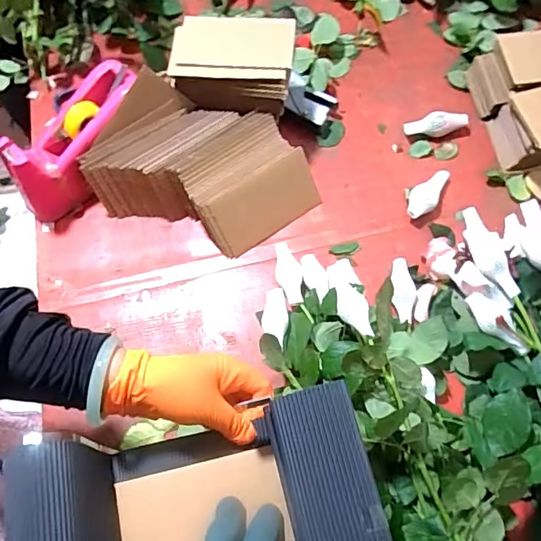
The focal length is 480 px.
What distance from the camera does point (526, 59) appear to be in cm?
63.3

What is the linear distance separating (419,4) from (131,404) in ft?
2.406

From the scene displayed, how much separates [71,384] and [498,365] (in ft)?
1.390

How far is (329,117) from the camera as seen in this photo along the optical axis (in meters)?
0.687

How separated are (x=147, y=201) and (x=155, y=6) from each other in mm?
366

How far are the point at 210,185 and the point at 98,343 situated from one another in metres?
0.268

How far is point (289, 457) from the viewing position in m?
0.350

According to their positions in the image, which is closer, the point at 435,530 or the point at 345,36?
the point at 435,530

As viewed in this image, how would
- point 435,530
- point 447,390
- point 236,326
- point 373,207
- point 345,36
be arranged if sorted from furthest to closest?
point 345,36 → point 373,207 → point 236,326 → point 447,390 → point 435,530

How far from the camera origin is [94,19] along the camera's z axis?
0.775m

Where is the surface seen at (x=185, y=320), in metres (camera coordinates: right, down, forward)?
(-0.103, 0.062, 0.581)

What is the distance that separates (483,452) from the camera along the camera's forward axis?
401mm

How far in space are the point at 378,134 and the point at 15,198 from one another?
35.28 inches

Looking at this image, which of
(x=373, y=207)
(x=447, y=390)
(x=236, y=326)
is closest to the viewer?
(x=447, y=390)

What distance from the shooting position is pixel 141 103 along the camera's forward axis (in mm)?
614

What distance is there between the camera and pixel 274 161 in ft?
1.970

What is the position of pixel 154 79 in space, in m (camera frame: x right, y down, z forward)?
(-0.143, -0.233, 0.615)

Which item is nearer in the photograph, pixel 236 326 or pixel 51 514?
pixel 51 514

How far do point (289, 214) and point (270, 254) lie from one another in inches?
2.24

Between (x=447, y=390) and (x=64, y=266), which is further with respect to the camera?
(x=64, y=266)

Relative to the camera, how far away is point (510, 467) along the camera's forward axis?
0.385 m

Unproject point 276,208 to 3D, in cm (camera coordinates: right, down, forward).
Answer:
(0.8, -7.5, 60.5)

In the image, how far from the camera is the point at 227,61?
0.590 m
